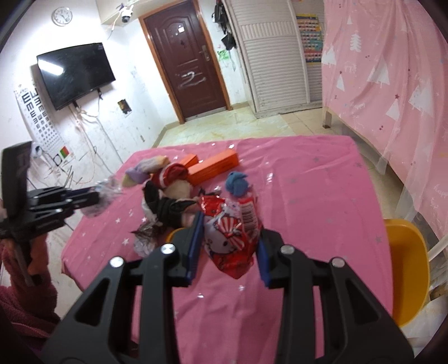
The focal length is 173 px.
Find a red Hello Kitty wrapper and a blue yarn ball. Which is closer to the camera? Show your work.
Red Hello Kitty wrapper: at (232, 235), depth ≈ 10.4 cm
Blue yarn ball: at (237, 183), depth ≈ 23.7 cm
Depths: 10.4 < 23.7
Closer: red Hello Kitty wrapper
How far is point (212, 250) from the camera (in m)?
0.108
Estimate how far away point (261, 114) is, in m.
2.128
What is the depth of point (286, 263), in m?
0.070
